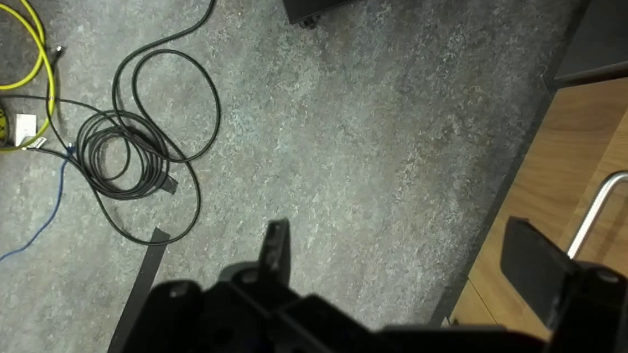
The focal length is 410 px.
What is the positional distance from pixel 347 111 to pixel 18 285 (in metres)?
1.15

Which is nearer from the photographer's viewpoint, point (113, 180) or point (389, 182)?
point (389, 182)

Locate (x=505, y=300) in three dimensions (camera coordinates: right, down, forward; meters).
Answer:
(0.343, 0.223, 0.720)

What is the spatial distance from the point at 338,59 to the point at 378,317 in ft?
2.29

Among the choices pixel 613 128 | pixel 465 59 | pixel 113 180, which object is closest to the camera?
pixel 613 128

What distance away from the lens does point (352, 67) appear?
1030mm

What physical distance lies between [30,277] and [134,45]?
0.79 metres

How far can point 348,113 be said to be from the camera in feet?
3.43

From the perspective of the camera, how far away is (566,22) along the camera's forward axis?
3.112 feet

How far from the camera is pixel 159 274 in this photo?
118.8 cm

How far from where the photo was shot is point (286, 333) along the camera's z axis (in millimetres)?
90

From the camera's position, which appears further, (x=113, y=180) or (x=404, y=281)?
(x=113, y=180)

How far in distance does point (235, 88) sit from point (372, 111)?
1.205ft

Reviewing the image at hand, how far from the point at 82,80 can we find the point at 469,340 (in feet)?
4.24

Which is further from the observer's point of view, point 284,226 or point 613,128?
point 613,128

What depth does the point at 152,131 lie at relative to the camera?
1133mm

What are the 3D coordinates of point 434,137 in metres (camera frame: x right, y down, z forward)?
(0.301, -0.099, 1.020)

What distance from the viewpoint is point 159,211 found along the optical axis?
116.1cm

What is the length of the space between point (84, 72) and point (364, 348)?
1.28m

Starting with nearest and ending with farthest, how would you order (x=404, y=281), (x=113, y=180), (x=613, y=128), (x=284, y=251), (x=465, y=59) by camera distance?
(x=284, y=251) < (x=613, y=128) < (x=465, y=59) < (x=404, y=281) < (x=113, y=180)

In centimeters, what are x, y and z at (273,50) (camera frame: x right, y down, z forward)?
(-10.4, -32.6, 105.6)

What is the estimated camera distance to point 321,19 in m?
1.03

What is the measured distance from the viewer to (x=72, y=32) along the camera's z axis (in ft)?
3.72
